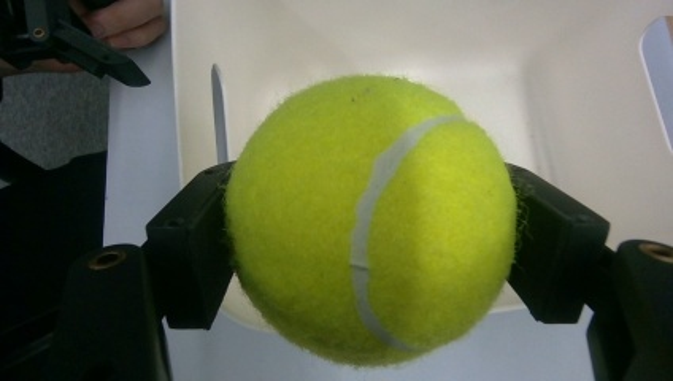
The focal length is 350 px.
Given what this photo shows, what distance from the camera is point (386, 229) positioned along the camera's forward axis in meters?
0.060

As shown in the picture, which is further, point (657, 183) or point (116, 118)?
point (116, 118)

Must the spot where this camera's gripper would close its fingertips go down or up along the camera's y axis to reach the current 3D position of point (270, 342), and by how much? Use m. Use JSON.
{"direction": "down", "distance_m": 0.108}

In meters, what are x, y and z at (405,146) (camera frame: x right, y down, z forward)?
(0.012, -0.008, 0.062)

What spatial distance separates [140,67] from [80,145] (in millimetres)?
852

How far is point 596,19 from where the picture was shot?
23.5 centimetres

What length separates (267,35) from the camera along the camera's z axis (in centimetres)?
23.7

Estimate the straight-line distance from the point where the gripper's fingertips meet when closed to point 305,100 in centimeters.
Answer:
5.0

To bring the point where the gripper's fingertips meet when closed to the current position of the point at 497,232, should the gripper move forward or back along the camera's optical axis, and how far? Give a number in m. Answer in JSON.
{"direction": "back", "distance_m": 0.044}

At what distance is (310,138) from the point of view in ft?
0.214

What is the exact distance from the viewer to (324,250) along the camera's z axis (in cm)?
6.1

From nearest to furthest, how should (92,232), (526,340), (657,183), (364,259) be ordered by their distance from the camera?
1. (364,259)
2. (657,183)
3. (526,340)
4. (92,232)

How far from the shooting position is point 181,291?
0.230 ft

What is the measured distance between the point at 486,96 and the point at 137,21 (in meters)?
0.280

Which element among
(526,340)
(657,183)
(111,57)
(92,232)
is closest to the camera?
(111,57)

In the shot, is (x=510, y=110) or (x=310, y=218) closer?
(x=310, y=218)

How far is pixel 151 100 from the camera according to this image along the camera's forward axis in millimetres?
294

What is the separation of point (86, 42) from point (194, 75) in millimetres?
75

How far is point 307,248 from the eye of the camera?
6.2 cm

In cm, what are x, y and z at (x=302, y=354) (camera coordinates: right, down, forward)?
(-2.5, 12.3, 25.7)

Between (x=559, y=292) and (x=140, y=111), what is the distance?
1.045 feet

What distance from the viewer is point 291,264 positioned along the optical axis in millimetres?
63

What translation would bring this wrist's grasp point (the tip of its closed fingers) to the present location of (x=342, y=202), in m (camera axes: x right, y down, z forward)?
(-0.008, -0.004, -0.052)

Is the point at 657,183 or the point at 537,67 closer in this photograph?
the point at 657,183

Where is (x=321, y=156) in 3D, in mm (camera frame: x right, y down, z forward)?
(-3, -6, 63)

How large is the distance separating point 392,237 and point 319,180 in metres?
0.016
